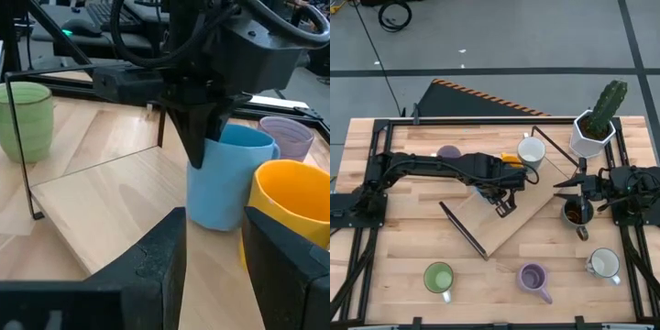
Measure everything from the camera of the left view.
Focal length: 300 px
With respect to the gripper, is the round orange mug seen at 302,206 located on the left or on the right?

right

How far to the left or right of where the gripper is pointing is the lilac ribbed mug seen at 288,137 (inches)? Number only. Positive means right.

5.5

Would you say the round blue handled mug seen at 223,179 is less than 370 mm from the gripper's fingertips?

Yes.

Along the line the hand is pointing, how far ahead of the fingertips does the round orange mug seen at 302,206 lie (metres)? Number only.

0.168

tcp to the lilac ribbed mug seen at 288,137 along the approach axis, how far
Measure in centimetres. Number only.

34.9

